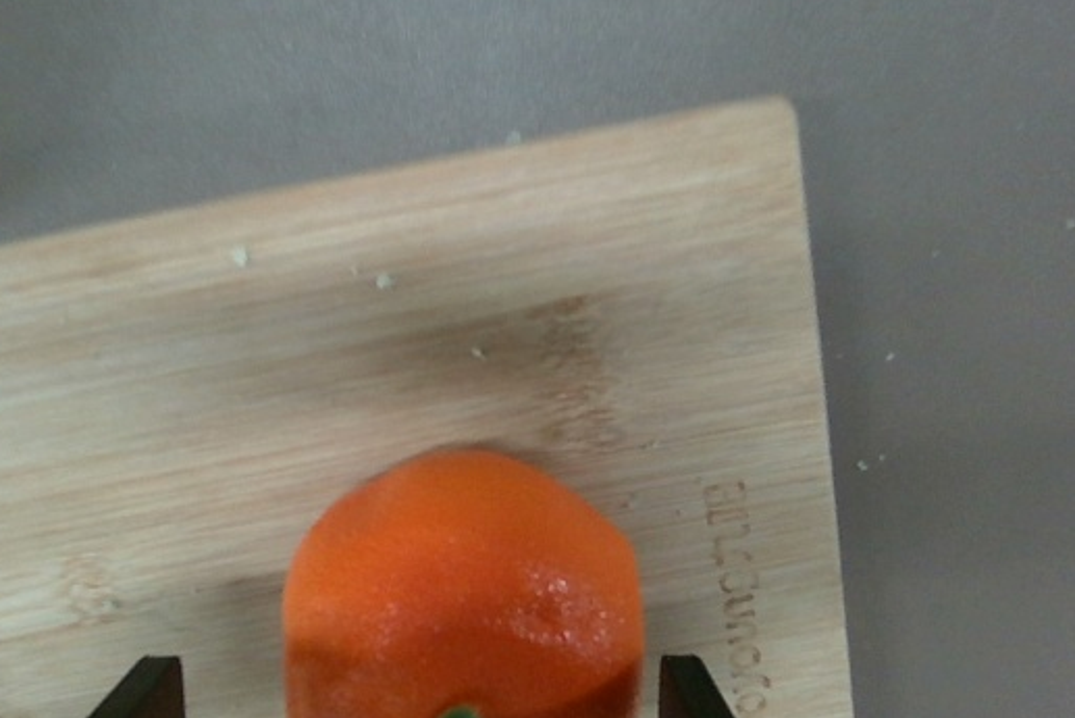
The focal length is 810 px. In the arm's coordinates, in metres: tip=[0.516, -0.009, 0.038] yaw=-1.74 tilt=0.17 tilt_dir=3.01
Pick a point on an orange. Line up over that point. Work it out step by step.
Orange: pixel (464, 608)
Going straight down, the gripper lands at: (423, 673)
Error right in the image ≈ 0.008 m
Error up in the image ≈ 0.028 m
Image right, in the arm's axes = (cos(yaw), sin(yaw)) = (cos(-1.74), sin(-1.74)) = (-0.168, -0.986)
Image up, in the arm's axes = (-sin(yaw), cos(yaw)) = (0.986, -0.168)
Move = error right × image right + error up × image up = 0.008 × (-0.168, -0.986) + 0.028 × (0.986, -0.168) = (0.026, -0.013) m
Goal = tip + move = (0.516, -0.009) + (0.026, -0.013) = (0.542, -0.022) m
Distance to move = √(0.026² + (-0.013)²) = 0.029 m
Lined up to begin with (within 0.02 m)? 0.029 ≥ 0.02, so no
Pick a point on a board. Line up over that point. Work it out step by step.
Board: pixel (77, 438)
Going straight down, the gripper lands at: (423, 673)
Error right in the image ≈ -0.078 m
Error up in the image ≈ 0.042 m
Image right, in the arm's axes = (cos(yaw), sin(yaw)) = (cos(-1.74), sin(-1.74)) = (-0.168, -0.986)
Image up, in the arm's axes = (-sin(yaw), cos(yaw)) = (0.986, -0.168)
Move = error right × image right + error up × image up = -0.078 × (-0.168, -0.986) + 0.042 × (0.986, -0.168) = (0.055, 0.070) m
Goal = tip + move = (0.516, -0.009) + (0.055, 0.070) = (0.571, 0.061) m
Distance to move = √(0.055² + 0.070²) = 0.089 m
Lined up to begin with (within 0.02 m)? 0.089 ≥ 0.02, so no
